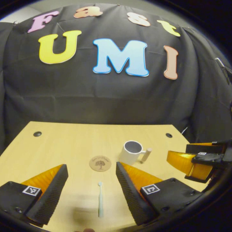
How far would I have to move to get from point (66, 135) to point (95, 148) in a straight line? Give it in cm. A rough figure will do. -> ~18 centimetres
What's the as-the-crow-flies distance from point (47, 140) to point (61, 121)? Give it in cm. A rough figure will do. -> ~24 centimetres
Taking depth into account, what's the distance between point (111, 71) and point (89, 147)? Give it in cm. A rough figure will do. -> ~48 centimetres
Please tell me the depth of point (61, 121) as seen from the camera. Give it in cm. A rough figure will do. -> ~62 centimetres
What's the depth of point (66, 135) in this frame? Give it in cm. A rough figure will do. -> ~47 centimetres
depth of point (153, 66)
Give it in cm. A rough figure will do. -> ~59 centimetres
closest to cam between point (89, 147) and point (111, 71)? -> point (89, 147)
